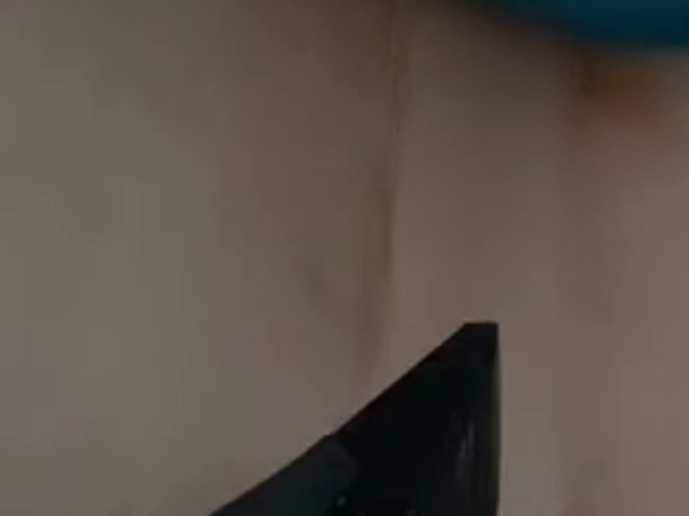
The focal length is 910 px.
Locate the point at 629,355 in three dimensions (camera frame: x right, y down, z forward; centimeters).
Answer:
(7.7, 2.7, 23.8)

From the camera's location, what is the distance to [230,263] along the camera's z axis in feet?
0.716

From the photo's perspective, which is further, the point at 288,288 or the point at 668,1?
the point at 668,1

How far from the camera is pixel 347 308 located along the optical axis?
0.222m

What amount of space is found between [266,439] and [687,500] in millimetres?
112

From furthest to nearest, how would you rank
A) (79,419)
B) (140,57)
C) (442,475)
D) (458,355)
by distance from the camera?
(140,57)
(79,419)
(458,355)
(442,475)

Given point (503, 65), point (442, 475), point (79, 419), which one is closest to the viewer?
point (442, 475)

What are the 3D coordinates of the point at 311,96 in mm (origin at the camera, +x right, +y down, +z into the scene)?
(-8, -41, 233)

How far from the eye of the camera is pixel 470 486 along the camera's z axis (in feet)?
0.273

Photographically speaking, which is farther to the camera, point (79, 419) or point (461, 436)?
point (79, 419)

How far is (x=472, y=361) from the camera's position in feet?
0.301

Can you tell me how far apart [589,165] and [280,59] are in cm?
9.0

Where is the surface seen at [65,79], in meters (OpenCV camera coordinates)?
(-0.062, -0.041, 0.220)

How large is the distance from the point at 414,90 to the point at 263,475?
0.341 ft

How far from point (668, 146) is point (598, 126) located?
24 millimetres

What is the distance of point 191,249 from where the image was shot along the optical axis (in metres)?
0.217

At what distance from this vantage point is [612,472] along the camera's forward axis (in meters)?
0.228

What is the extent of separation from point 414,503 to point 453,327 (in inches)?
6.49

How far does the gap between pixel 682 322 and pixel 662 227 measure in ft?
0.092

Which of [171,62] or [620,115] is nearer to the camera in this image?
[171,62]

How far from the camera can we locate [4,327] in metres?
0.204

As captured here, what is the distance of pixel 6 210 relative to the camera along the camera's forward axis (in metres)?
0.210

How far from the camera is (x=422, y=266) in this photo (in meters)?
0.230
